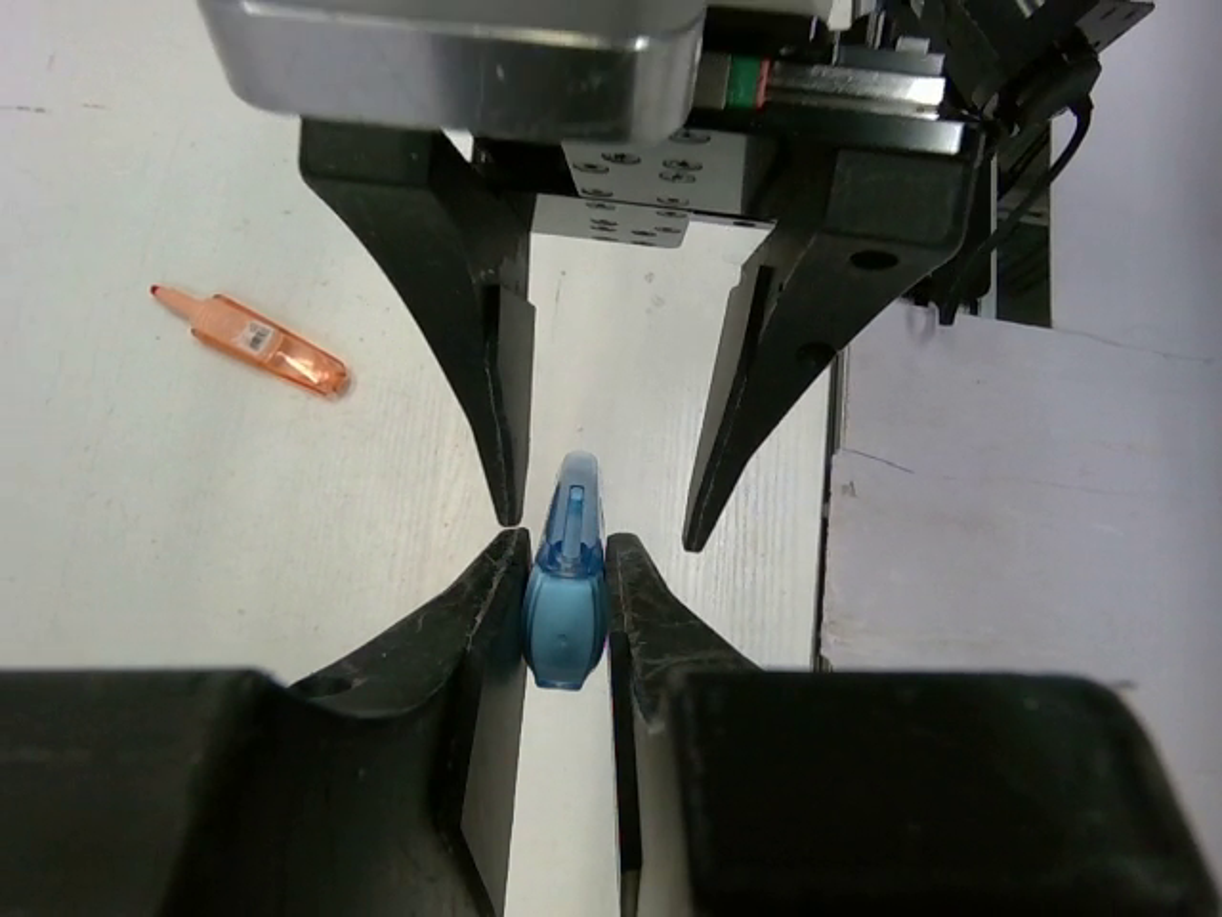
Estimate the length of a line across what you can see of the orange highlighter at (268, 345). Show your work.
True size ≈ 12.0 cm
Endpoints: (151, 287), (346, 384)
Size in pixels = sqrt((346 - 151)^2 + (384 - 287)^2) = 218 px
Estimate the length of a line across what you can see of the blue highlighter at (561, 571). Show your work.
True size ≈ 1.1 cm
Endpoints: (533, 571), (602, 571)
Size in pixels = 602 - 533 = 69 px
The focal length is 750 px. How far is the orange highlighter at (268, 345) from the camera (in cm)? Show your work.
Distance from the camera = focal length * true size / size in pixels = 750 * 12.0 / 218 = 41.3 cm
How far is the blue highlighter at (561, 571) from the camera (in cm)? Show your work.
Distance from the camera = focal length * true size / size in pixels = 750 * 1.1 / 69 = 12.0 cm
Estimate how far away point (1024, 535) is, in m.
0.409
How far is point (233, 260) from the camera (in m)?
0.411
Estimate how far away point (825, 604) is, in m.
0.392
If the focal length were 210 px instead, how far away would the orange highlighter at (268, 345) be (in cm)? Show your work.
Distance from the camera = focal length * true size / size in pixels = 210 * 12.0 / 218 = 11.6 cm
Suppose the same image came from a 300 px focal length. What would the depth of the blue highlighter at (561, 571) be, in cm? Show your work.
Distance from the camera = focal length * true size / size in pixels = 300 * 1.1 / 69 = 4.8 cm
